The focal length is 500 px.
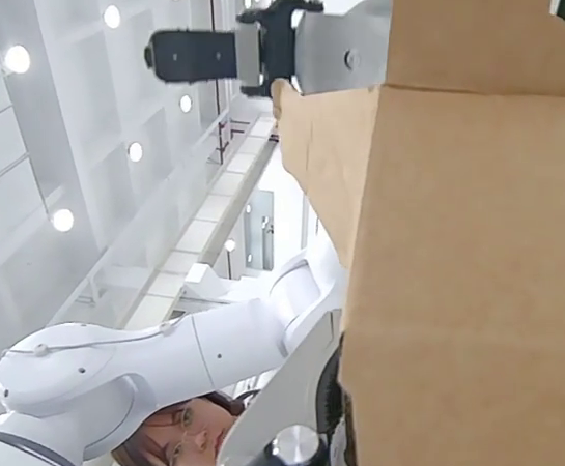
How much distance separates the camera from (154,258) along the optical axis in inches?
237.47

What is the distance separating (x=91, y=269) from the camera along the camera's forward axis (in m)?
5.187

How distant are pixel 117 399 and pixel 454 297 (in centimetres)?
52.5

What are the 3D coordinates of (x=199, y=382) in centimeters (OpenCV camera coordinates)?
(-9.1, 16.0, 53.7)

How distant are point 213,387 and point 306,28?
0.410 metres

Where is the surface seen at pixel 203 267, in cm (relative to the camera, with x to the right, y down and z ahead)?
(-91.0, 40.3, 591.4)

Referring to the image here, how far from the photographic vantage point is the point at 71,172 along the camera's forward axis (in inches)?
195.61

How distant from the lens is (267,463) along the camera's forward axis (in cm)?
8.0

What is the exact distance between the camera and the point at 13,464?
40.1 centimetres

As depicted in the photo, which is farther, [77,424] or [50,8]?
[50,8]

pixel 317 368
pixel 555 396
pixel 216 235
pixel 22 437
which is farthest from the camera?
pixel 216 235

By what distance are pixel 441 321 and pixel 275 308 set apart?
449mm

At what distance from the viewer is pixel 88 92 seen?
5.181 m

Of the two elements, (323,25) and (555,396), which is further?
(323,25)

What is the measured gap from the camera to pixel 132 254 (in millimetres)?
5807

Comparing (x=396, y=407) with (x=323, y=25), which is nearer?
(x=396, y=407)

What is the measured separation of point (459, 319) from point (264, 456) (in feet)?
0.135

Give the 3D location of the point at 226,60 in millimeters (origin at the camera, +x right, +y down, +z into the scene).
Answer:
(-25, -76, 238)

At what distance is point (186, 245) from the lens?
6.226 metres

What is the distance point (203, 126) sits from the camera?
7.002 metres

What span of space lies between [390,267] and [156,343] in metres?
0.494

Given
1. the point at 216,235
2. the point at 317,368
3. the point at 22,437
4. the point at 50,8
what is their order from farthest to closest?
the point at 216,235 → the point at 50,8 → the point at 22,437 → the point at 317,368
